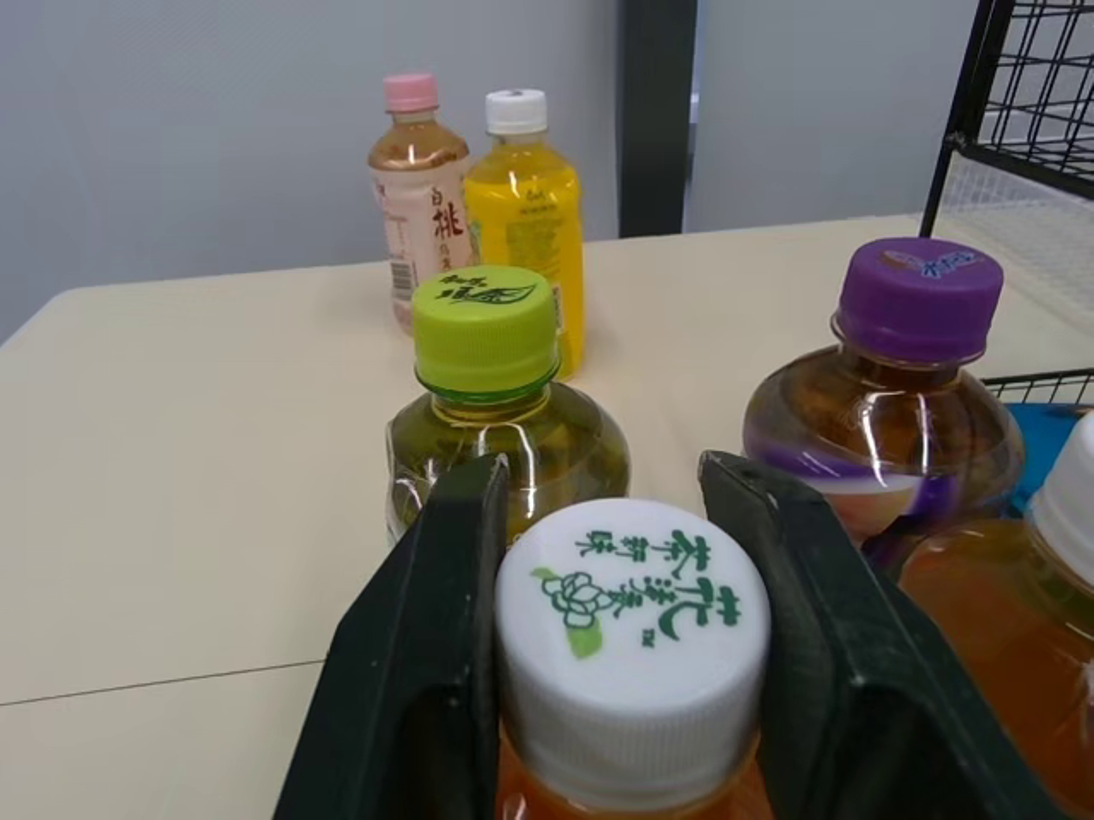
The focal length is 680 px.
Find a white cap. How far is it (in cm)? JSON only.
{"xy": [633, 615], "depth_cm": 7.0}
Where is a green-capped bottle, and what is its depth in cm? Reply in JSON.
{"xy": [484, 320], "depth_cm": 12.5}
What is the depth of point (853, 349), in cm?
14.6
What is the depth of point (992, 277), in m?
0.13
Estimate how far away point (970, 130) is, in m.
0.21
